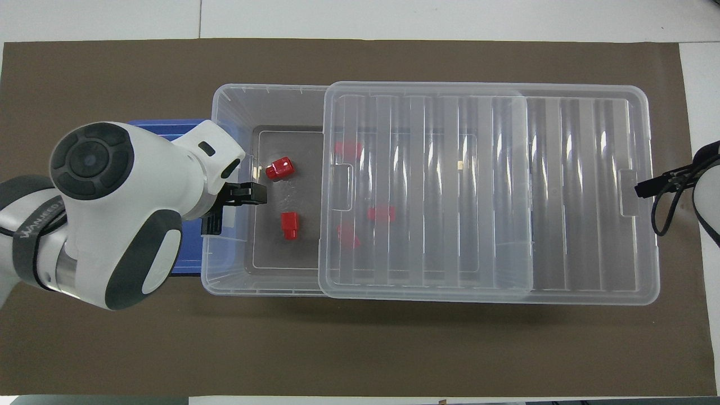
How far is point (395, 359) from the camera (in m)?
0.819
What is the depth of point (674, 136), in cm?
87.7
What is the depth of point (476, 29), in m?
0.907
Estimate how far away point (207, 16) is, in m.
0.912
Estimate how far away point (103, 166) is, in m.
0.317
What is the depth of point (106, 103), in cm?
88.5
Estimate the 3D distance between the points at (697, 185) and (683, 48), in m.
0.683
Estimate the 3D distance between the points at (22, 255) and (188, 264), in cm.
49.8
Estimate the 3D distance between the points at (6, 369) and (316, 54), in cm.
94.7
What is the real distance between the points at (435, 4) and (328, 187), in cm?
55.7
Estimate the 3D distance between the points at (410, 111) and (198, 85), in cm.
51.0
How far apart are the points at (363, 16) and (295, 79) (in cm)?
22.4
